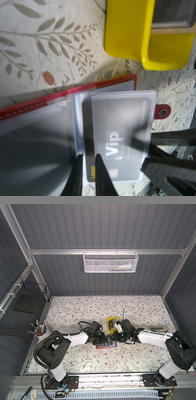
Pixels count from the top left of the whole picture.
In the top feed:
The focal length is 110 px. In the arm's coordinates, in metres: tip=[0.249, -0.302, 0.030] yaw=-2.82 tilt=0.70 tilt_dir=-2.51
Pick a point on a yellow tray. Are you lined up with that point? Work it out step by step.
Yellow tray: pixel (127, 33)
Where the gripper would land if it went straight down: (88, 160)
Offset right in the image: about 0.019 m
Offset up in the image: about 0.092 m
Image right, in the arm's axes = (cos(yaw), sin(yaw)) = (cos(-2.82), sin(-2.82)) = (-0.949, -0.316)
Image up, in the arm's axes = (-sin(yaw), cos(yaw)) = (0.316, -0.949)
Move = offset right * image right + offset up * image up = 0.019 * (-0.949, -0.316) + 0.092 * (0.316, -0.949) = (0.011, -0.093) m
New position = tip + move = (0.249, -0.302) + (0.011, -0.093) = (0.260, -0.395) m
Distance to move = sqrt(0.011^2 + (-0.093)^2) = 0.094 m
Lined up (within 0.02 m)? 0.094 >= 0.02, so no
